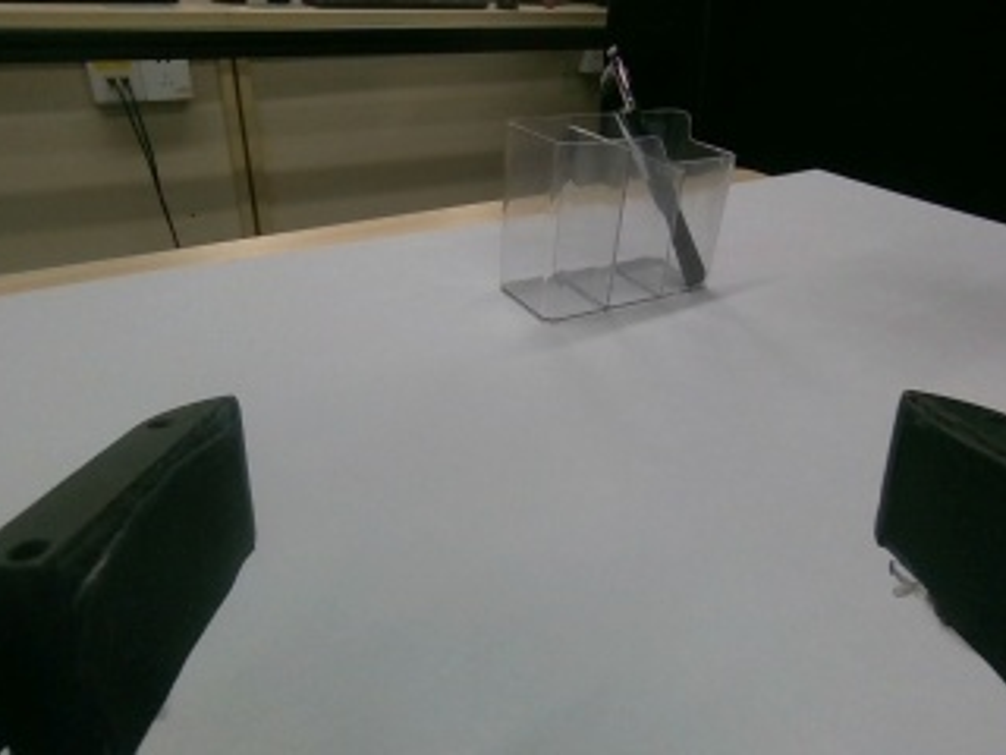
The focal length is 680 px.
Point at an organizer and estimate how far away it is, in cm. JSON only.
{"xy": [614, 180], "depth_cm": 35.9}
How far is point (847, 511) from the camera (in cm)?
26.3
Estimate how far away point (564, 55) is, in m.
1.708
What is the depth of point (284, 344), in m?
0.353
